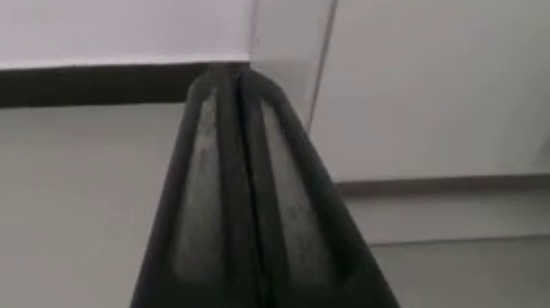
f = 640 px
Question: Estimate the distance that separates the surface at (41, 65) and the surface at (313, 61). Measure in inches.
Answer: approx. 18.5 inches

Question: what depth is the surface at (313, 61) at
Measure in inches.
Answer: approx. 24.2 inches

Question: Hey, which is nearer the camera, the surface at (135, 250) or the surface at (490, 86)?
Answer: the surface at (490, 86)

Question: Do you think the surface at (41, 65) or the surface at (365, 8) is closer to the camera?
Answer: the surface at (365, 8)

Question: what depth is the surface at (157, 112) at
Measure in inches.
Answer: approx. 38.4 inches

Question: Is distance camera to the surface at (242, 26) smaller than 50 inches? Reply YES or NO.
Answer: YES

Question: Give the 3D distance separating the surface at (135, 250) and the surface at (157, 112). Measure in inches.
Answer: approx. 10.3 inches

